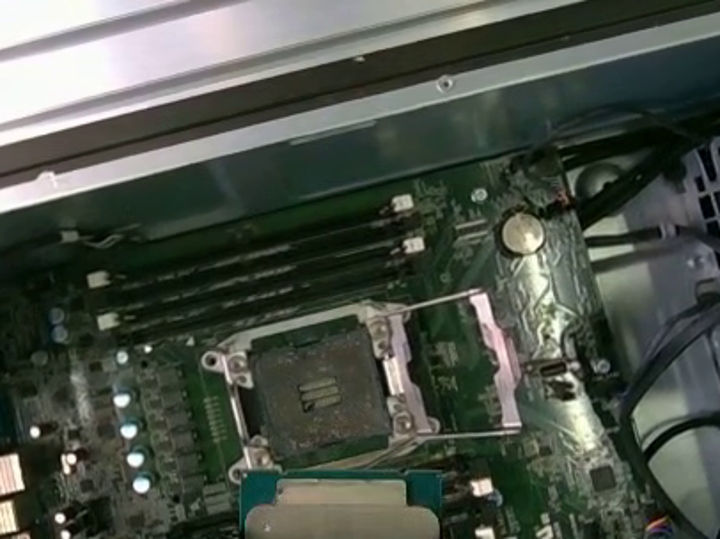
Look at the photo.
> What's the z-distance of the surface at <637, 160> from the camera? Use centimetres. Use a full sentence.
Along the camera's viewing axis, the surface at <637, 160> is 37.4 cm out.
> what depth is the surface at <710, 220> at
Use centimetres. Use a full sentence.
The camera is separated from the surface at <710, 220> by 35.8 cm.
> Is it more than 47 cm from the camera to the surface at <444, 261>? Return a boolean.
False
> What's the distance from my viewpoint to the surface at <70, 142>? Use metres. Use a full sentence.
The depth of the surface at <70, 142> is 0.191 m.
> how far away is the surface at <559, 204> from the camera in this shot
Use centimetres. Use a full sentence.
The surface at <559, 204> appears at a camera distance of 34.8 cm.
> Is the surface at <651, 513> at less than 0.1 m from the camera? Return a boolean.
False
